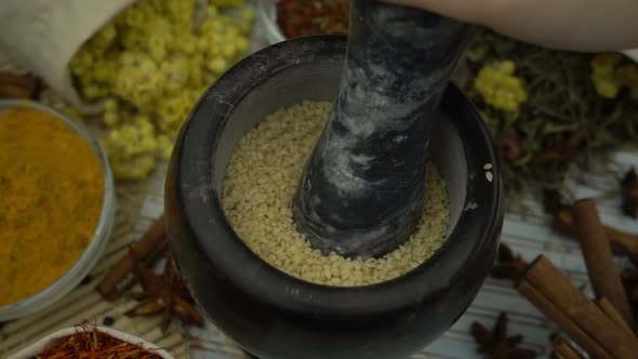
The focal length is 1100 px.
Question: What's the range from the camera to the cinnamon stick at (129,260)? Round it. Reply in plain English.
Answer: Close to 16 inches.

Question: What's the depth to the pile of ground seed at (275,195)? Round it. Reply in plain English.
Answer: 13 inches or so.

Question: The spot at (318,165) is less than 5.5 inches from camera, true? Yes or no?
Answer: no

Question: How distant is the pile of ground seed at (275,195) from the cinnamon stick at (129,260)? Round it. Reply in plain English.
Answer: Roughly 3 inches.

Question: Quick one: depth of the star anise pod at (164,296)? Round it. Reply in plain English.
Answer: Roughly 15 inches.

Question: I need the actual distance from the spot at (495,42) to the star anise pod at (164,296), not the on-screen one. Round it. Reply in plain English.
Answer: It's about 7 inches.

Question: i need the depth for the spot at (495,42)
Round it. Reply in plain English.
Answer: The camera is 17 inches from the spot at (495,42).

